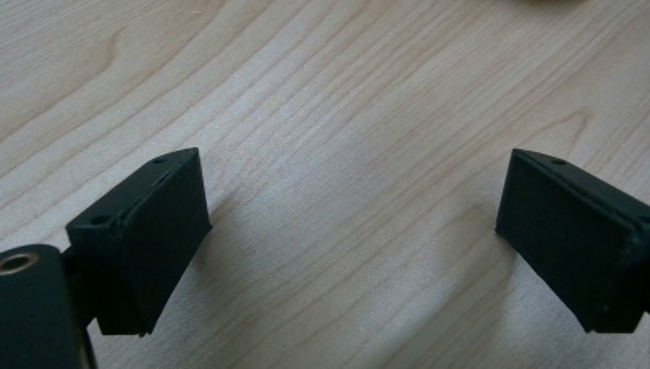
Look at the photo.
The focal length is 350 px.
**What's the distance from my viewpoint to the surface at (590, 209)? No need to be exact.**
Looks like 6 centimetres.

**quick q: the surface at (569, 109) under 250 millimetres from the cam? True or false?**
true

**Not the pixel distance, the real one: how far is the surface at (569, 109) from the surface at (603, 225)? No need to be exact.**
approx 7 centimetres

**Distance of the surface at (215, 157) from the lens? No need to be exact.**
Its depth is about 11 centimetres.

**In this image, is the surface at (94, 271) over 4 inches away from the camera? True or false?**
false

